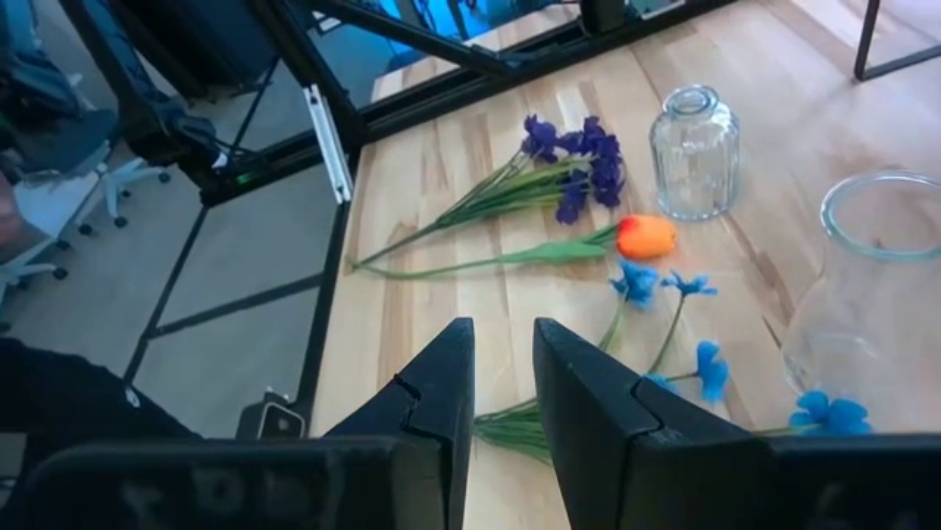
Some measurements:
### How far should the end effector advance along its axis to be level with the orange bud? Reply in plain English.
It's 0.254 m.

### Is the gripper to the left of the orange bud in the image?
yep

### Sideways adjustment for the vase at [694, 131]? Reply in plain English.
0.146 m to the right.

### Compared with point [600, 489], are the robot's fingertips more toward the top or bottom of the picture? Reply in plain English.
The robot's fingertips are closer to the top edge than point [600, 489].

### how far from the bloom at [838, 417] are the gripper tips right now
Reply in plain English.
The fingertips are 0.250 m from the bloom at [838, 417].

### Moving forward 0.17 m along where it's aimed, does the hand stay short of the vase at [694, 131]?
yep

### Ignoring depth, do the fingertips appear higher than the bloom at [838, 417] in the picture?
Yep.

